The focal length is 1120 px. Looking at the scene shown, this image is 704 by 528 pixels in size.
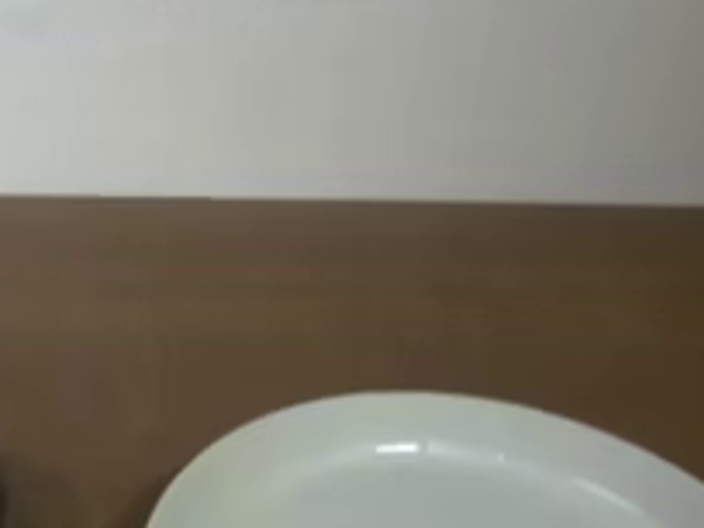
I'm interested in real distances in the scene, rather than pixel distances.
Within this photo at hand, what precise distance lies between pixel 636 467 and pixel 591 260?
219 millimetres

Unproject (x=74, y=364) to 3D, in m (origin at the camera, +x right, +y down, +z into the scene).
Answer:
(-0.116, 0.042, 0.458)

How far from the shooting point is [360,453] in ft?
1.275

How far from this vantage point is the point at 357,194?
2.096 ft

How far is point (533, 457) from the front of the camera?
0.395 meters

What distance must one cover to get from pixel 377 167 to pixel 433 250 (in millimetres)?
71

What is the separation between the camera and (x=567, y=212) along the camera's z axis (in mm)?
643

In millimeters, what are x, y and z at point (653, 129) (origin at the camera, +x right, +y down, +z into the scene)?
(152, -70, 644)

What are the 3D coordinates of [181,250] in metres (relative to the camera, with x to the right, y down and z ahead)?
(-0.087, -0.007, 0.562)

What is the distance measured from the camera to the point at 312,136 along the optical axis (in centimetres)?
62.0

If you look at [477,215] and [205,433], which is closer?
[205,433]

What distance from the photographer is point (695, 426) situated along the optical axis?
0.464 meters

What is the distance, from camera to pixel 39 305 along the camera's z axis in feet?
1.633

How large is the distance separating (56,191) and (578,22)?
28.5cm

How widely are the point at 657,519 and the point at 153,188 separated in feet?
1.122

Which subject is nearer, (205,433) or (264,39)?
(205,433)

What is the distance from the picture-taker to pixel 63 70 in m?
0.584

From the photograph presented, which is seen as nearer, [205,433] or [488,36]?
[205,433]

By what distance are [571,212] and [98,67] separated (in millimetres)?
264

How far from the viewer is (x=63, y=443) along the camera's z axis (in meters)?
0.407

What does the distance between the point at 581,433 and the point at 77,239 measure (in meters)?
0.282
